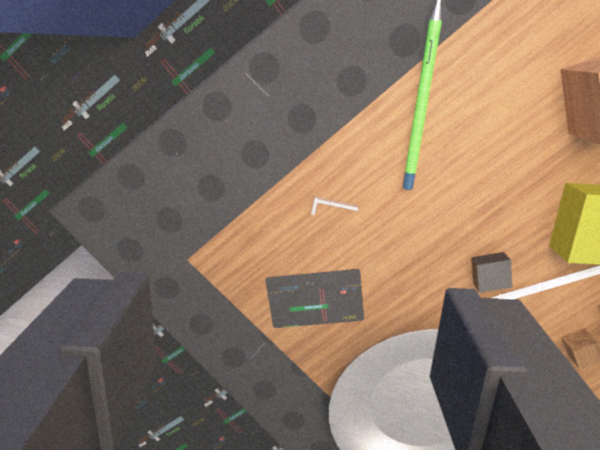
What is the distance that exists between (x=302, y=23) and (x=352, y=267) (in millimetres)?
205

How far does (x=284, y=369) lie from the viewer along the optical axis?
1.506 feet

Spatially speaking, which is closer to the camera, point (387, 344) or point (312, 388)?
point (387, 344)

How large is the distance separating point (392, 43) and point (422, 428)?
370mm

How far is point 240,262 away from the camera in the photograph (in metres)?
0.417

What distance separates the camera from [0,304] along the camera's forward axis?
115.8 cm

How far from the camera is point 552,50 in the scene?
347 mm

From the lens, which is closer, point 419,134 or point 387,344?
point 419,134

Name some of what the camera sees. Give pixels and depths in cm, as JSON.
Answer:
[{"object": "pencil", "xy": [550, 283], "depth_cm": 41.0}, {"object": "hex key", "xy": [330, 203], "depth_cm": 39.0}, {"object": "pen", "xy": [422, 97], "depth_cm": 35.3}, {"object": "card", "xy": [315, 298], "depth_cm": 42.7}, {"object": "block", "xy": [491, 272], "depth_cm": 39.6}, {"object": "plate", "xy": [390, 398], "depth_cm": 46.2}]

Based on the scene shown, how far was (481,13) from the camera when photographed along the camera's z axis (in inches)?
13.36

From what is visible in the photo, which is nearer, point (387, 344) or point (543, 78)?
point (543, 78)

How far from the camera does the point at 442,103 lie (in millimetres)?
363

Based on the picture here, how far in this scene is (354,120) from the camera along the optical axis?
0.369 metres

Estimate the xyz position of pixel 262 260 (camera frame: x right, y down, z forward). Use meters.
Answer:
(-0.033, 0.031, 0.415)

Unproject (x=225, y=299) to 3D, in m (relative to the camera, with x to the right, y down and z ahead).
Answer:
(-0.069, 0.069, 0.432)

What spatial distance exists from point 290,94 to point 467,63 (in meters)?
0.136

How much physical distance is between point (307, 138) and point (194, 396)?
105.8 cm

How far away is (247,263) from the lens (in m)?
0.417
